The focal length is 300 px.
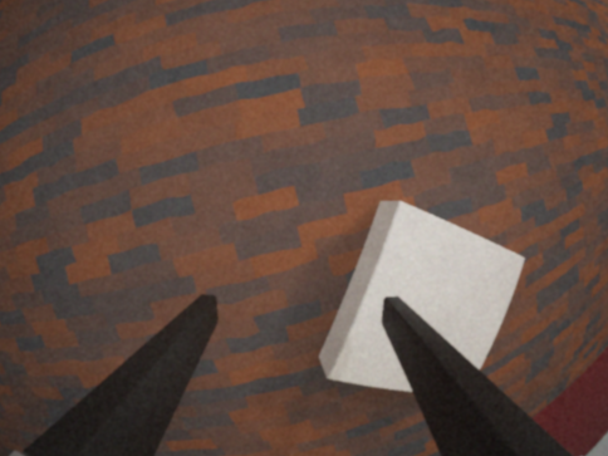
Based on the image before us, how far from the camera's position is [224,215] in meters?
0.169

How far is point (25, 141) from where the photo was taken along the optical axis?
0.144 meters

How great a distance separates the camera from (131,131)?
0.156m

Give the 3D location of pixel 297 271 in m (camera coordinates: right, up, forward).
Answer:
(-0.004, -0.026, 0.177)

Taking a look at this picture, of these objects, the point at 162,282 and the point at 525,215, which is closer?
the point at 162,282

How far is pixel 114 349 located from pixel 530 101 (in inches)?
14.96

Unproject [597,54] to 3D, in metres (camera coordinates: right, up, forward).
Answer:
(0.388, 0.215, 0.208)

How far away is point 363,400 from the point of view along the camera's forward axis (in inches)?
7.58

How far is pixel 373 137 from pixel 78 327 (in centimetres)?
23.8

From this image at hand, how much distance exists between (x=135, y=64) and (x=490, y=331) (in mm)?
295

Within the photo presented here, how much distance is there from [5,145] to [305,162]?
0.231 metres

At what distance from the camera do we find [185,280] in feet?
0.555

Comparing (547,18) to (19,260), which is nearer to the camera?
(19,260)

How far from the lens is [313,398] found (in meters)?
0.187

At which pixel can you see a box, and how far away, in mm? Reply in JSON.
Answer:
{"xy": [431, 282], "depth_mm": 159}

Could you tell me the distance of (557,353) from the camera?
0.736 feet

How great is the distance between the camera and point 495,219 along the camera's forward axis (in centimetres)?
19.4
